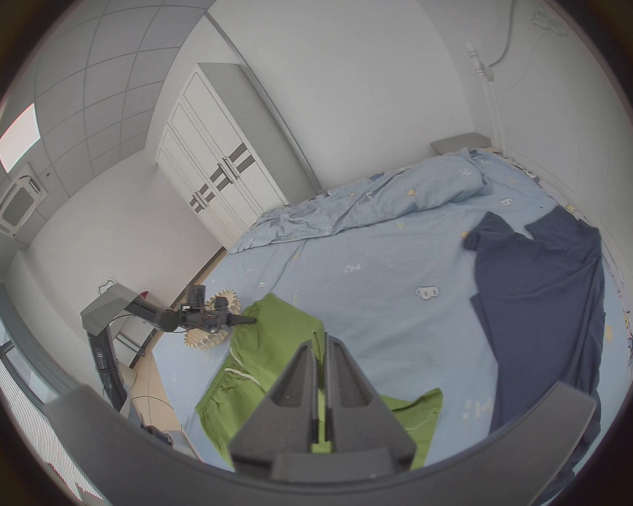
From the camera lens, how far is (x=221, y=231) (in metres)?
2.131

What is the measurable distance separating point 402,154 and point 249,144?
4.140ft

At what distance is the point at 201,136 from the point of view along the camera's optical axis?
120.1 cm

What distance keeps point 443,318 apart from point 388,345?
119 millimetres

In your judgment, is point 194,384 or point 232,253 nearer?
point 194,384

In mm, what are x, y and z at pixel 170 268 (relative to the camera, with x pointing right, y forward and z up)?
(-2512, 2415, -260)

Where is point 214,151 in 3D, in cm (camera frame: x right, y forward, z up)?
(-93.2, 128.3, 93.6)

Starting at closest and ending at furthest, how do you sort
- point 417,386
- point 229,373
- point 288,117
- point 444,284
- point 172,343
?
1. point 417,386
2. point 444,284
3. point 229,373
4. point 172,343
5. point 288,117

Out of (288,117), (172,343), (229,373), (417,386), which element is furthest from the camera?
(288,117)

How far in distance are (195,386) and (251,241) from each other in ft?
2.931

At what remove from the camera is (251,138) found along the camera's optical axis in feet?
3.794

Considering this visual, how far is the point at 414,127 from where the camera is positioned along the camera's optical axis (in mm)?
1046

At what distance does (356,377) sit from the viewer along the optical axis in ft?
0.200

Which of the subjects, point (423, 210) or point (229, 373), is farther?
point (423, 210)

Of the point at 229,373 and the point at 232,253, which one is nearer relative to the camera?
the point at 229,373

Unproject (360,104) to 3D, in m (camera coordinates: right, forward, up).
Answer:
(0.367, 1.085, 1.208)

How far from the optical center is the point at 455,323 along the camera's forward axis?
0.251 m

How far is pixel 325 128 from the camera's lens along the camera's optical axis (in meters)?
1.333

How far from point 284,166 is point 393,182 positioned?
3.659ft

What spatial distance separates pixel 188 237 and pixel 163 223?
513 mm

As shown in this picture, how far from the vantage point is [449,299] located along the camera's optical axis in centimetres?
28.9

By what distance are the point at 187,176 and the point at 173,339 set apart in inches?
70.84

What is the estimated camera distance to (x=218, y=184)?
155.7cm
